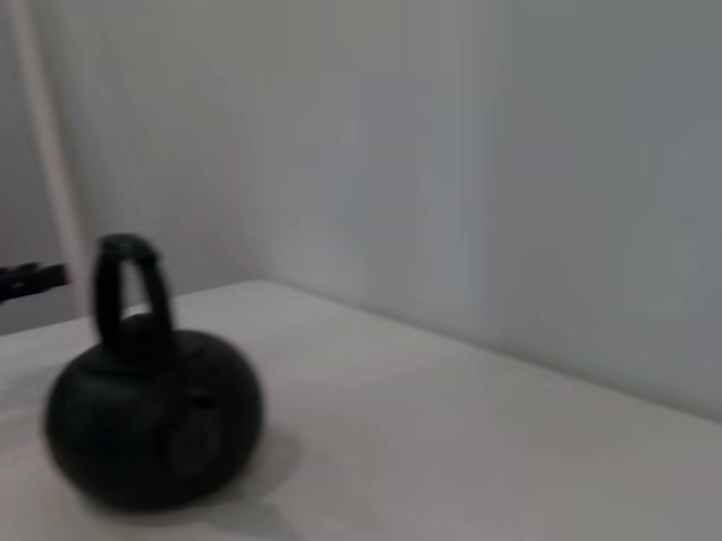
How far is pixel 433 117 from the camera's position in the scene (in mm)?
621

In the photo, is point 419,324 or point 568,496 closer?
point 568,496

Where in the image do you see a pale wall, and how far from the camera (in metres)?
[451,148], 0.614 metres

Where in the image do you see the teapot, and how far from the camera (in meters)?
(152, 418), 0.380 meters

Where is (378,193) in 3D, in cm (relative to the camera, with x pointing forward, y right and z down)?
(70.7, 1.0, -8.2)

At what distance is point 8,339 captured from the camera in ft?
2.559

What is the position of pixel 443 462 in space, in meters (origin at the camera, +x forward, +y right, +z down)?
(0.440, 0.048, 0.122)

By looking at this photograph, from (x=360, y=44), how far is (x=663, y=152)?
12.71 inches

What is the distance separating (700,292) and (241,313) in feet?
1.652

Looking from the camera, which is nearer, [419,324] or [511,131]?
[511,131]

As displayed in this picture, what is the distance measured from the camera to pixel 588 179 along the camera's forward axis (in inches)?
20.38

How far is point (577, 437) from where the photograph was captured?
461mm

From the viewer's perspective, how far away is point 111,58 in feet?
3.711

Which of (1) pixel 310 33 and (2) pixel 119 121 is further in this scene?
(2) pixel 119 121

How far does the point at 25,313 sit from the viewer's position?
4.431 feet

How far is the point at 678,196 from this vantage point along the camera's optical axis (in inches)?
18.49

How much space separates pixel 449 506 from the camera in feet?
1.287

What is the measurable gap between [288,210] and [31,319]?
0.782 metres

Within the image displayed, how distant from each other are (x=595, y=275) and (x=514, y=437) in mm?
150
